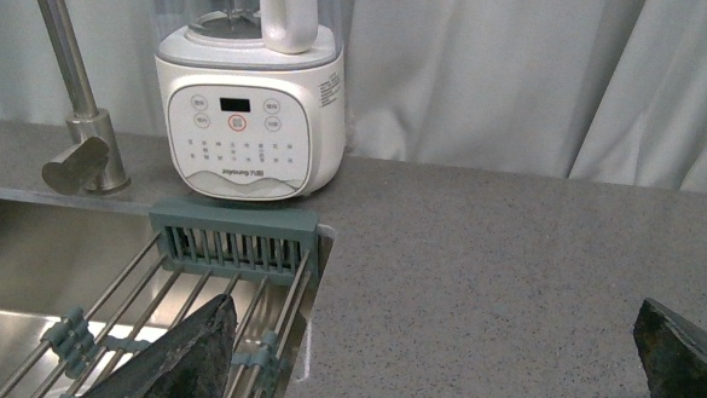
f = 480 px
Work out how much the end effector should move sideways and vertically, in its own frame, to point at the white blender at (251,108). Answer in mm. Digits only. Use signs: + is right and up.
(-145, -75)

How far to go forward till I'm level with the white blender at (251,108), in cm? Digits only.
39.8

